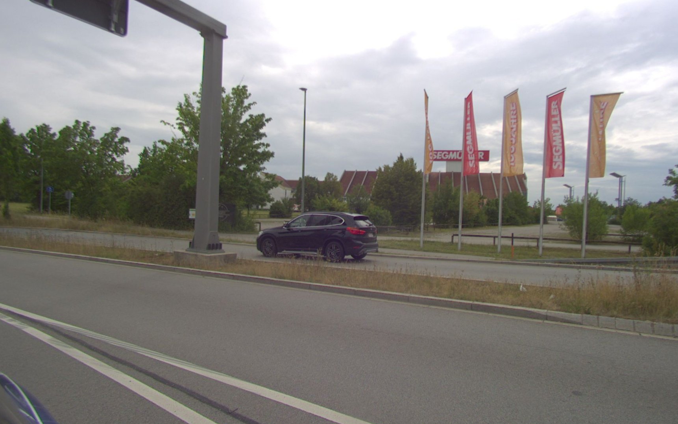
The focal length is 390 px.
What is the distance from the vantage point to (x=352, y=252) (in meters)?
11.8

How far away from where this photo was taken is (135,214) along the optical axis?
29.7 metres

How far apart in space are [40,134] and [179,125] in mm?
30051

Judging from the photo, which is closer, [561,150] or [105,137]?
[561,150]

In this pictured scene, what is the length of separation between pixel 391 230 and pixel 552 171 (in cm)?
1197

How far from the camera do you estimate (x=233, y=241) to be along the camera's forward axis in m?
20.0

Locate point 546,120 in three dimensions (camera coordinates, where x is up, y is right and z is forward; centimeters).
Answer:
(453, 1059, 1990)

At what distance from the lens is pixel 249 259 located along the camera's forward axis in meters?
13.0

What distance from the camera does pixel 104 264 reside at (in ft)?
37.2

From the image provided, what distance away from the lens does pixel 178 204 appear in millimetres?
26619

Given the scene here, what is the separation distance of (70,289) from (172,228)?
1999cm

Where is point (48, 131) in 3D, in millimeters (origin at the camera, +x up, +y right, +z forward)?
(8949, -33302, 45204)

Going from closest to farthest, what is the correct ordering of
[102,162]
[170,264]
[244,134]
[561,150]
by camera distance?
[170,264] → [561,150] → [244,134] → [102,162]

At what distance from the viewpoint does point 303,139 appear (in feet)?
71.8

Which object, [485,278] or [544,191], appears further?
[544,191]

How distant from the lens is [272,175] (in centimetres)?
2911

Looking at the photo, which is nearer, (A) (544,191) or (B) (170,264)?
(B) (170,264)

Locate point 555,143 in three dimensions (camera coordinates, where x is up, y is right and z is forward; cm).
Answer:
(331, 1070, 1933)

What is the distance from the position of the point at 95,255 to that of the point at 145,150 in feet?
180

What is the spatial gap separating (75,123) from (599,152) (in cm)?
3934

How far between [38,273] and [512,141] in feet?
64.0

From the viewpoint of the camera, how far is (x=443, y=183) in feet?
216

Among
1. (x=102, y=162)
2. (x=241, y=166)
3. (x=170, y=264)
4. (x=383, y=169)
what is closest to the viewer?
(x=170, y=264)
